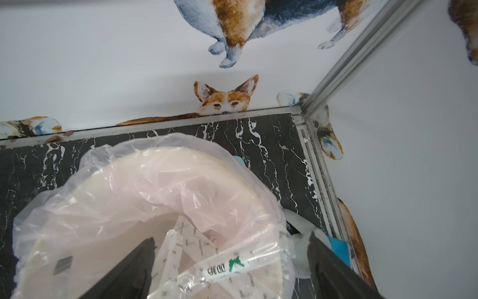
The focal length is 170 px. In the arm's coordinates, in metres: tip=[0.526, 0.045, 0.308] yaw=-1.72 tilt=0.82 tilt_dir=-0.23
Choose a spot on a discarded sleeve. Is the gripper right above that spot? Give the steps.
Discarded sleeve: at (225, 269)
Going straight down, the gripper lands at: (226, 236)
Offset right in the image ≈ 0.000 m
Offset up in the image ≈ -0.024 m
Image right, in the arm's axes = (cos(yaw), sin(yaw)) = (cos(-1.72), sin(-1.72)) = (-0.149, -0.989)
Image up, in the arm's axes = (-sin(yaw), cos(yaw)) = (0.989, -0.149)
Move = offset right × image right + offset up × image up = 0.000 × (-0.149, -0.989) + (-0.024) × (0.989, -0.149) = (-0.024, 0.004) m
New position = tip + move = (0.526, 0.045) + (-0.024, 0.004) = (0.502, 0.049) m
Length of the move = √((-0.024)² + 0.004²) = 0.024 m
Lined up (within 0.02 m)? 0.024 ≥ 0.02, so no
